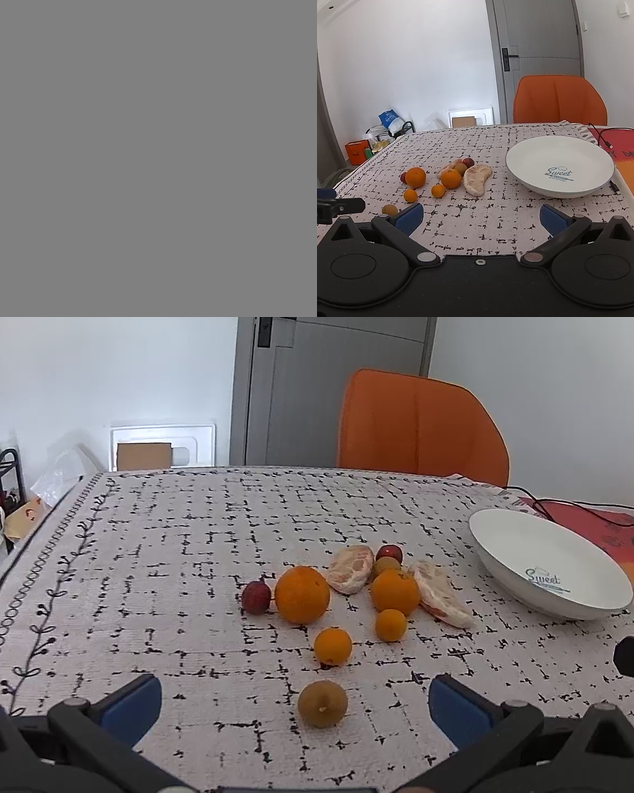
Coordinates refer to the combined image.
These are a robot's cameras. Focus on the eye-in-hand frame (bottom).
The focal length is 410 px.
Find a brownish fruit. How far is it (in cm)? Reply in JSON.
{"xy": [322, 703], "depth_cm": 21.3}
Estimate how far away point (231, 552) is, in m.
0.365
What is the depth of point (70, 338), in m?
1.292
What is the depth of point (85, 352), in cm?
134.8
